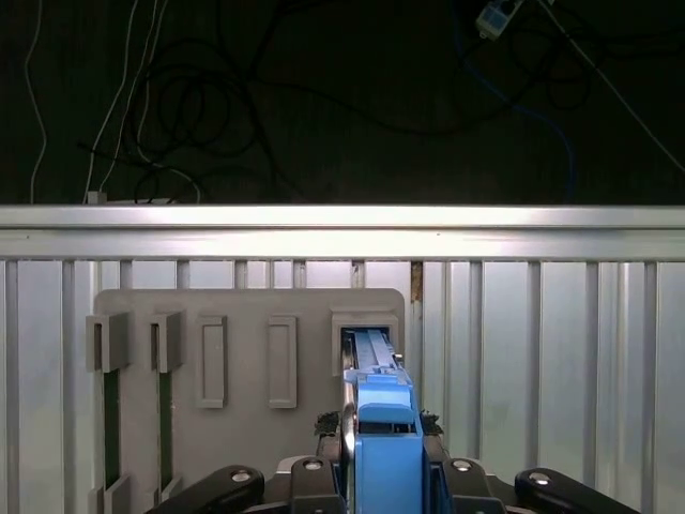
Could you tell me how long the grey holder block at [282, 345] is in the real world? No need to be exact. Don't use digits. Two inches
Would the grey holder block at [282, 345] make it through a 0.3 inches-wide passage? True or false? False
